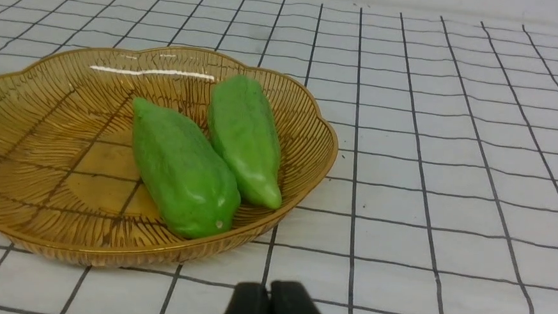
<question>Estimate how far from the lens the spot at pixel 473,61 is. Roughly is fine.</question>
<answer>0.62 m</answer>
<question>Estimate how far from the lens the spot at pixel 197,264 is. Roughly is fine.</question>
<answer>0.32 m</answer>
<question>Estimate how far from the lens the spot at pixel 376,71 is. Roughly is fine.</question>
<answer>0.58 m</answer>
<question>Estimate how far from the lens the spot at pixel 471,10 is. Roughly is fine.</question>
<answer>0.74 m</answer>
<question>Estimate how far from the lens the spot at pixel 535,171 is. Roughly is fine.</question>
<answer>0.44 m</answer>
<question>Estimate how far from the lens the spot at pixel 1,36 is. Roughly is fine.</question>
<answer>0.57 m</answer>
